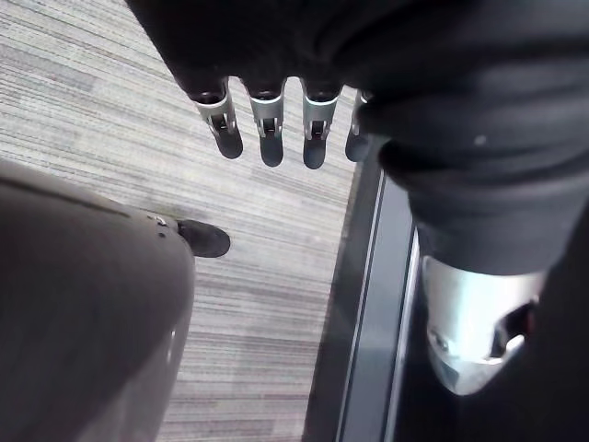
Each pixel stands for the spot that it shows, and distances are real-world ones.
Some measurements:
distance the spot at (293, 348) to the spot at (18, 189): 0.565 metres
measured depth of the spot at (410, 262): 0.572 metres
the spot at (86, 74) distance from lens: 0.478 metres
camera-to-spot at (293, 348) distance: 0.601 metres
